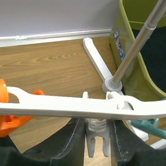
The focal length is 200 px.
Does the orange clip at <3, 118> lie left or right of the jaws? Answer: left
